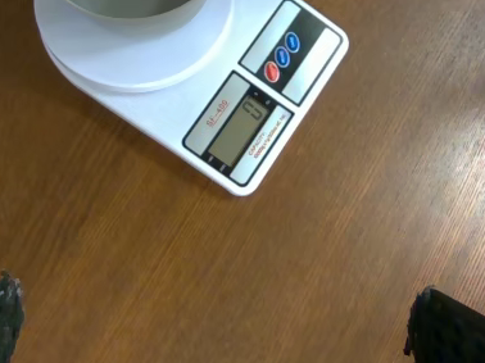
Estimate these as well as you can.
* **fingertip-to-white scale at (x=214, y=82) distance (cm):** 22.6
